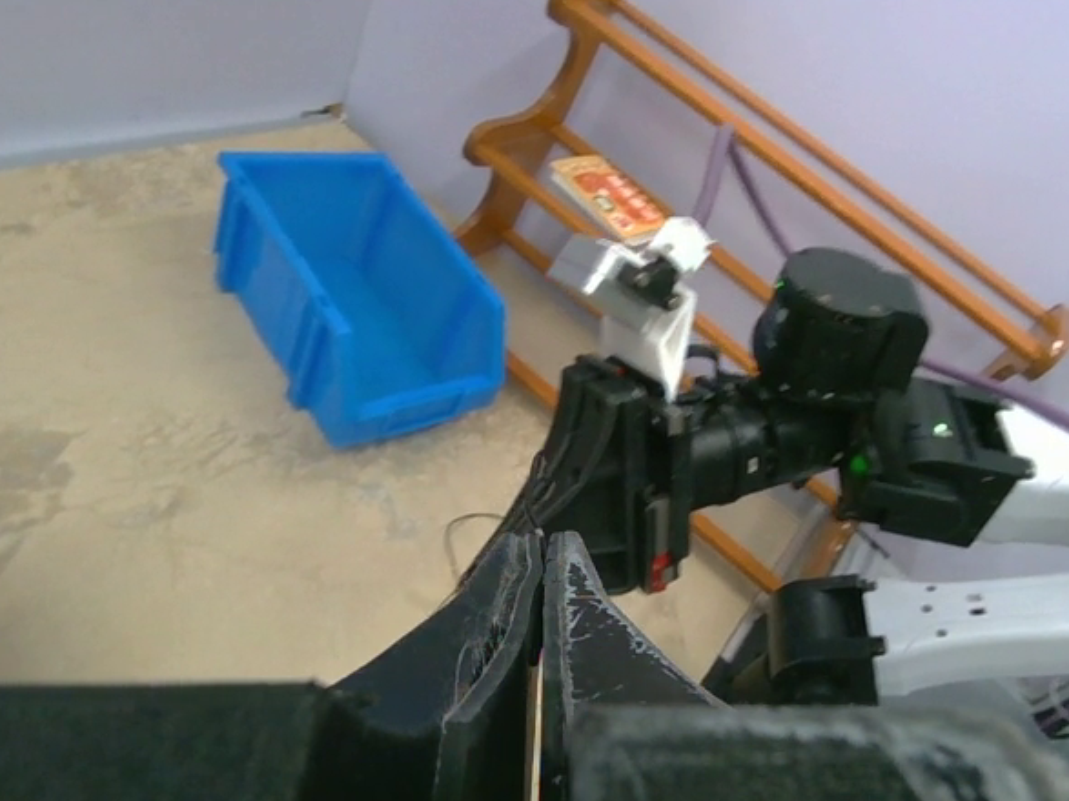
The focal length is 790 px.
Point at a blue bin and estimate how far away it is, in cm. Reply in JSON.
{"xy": [372, 304], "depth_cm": 72.9}
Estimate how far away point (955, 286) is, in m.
0.58
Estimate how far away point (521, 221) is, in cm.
86.0
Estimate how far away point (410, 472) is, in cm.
62.7
